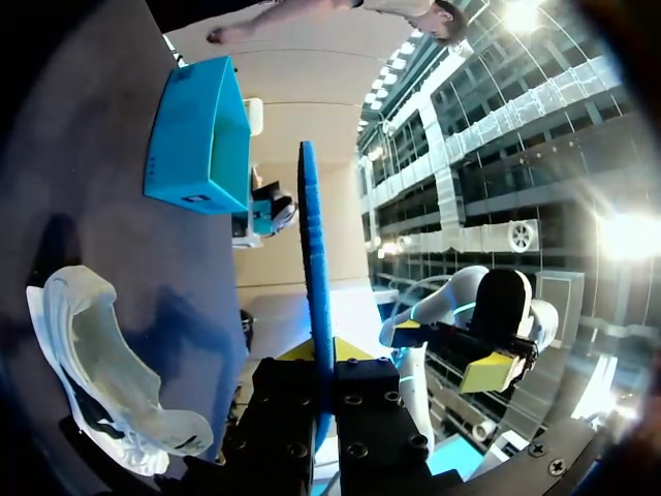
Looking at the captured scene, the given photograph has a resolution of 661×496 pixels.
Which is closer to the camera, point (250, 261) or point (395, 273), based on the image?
point (250, 261)

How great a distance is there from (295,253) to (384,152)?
513.4 centimetres

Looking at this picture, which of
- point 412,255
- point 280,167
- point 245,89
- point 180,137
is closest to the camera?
point 180,137

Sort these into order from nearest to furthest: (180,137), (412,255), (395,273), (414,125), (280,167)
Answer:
(180,137), (280,167), (414,125), (412,255), (395,273)

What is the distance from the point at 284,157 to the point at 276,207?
3.460ft

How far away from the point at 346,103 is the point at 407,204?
4116 mm

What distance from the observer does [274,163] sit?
8.298 feet

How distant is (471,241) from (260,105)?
13.275 ft

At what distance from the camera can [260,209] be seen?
1854 mm

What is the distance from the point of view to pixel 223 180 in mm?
626

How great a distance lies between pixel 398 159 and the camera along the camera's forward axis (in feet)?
18.262

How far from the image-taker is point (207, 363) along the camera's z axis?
488 millimetres

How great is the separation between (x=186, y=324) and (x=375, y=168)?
22.889ft

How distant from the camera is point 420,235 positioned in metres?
5.083

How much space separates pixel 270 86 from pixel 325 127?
33.83 inches

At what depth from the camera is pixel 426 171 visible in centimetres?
445.4

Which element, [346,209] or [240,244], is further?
[346,209]

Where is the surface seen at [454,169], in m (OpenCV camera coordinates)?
(2.696, -1.781, 3.862)

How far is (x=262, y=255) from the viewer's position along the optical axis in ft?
7.642

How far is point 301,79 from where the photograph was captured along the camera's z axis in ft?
5.281

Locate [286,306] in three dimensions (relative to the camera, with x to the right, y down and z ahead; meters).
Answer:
(-0.448, 0.565, 2.259)

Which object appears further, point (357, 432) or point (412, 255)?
point (412, 255)

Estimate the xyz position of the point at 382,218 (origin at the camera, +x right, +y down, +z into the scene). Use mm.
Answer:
(1706, -1101, 6706)
